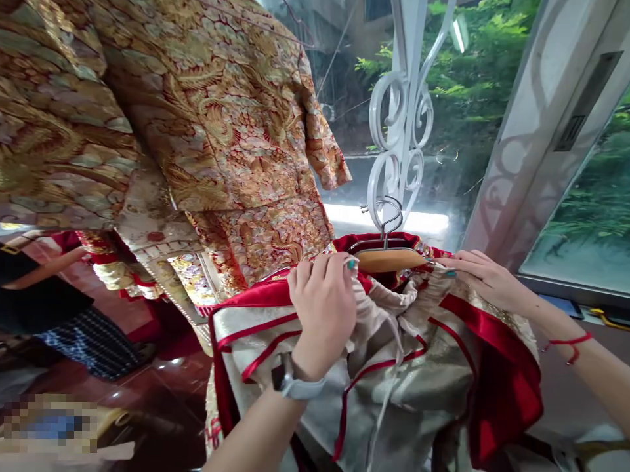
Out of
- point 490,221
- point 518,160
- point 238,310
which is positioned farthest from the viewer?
point 490,221

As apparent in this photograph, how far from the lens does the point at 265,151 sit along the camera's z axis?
1.483 ft

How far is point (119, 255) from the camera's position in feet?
1.991

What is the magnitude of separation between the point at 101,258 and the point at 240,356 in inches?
20.46

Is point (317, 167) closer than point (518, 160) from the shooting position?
No

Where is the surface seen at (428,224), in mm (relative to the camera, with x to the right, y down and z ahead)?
(618, -81, 1066)

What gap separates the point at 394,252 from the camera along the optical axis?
0.269 meters

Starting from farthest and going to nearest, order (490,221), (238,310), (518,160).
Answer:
(490,221) → (518,160) → (238,310)

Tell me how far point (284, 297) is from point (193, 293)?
1.631ft

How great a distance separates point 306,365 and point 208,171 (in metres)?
0.405

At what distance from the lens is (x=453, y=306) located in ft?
1.012

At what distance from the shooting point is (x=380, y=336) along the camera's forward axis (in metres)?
0.352

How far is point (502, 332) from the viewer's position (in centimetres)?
24.9

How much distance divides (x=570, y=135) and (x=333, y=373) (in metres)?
0.698

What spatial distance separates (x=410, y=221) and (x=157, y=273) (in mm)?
1069

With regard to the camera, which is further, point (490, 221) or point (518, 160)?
point (490, 221)

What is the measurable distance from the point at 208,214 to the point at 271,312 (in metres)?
0.294

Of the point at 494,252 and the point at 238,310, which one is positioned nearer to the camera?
the point at 238,310

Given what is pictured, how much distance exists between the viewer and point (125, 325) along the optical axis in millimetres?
1837

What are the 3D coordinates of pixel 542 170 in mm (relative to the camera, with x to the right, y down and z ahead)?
(486, -186, 387)

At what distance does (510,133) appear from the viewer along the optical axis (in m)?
0.384

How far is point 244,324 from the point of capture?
0.845 ft

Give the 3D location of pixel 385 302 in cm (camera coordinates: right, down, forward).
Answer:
(10.2, 12.6, 29.1)
